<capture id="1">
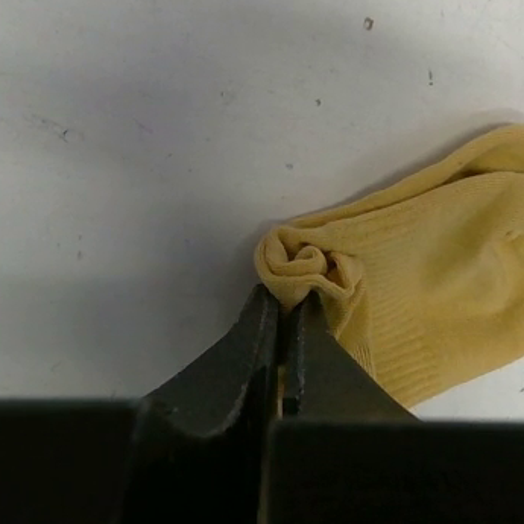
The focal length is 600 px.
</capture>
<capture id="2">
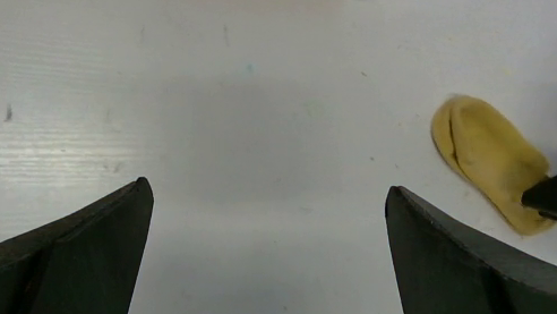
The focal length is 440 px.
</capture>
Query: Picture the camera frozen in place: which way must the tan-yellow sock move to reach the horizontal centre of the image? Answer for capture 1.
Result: left
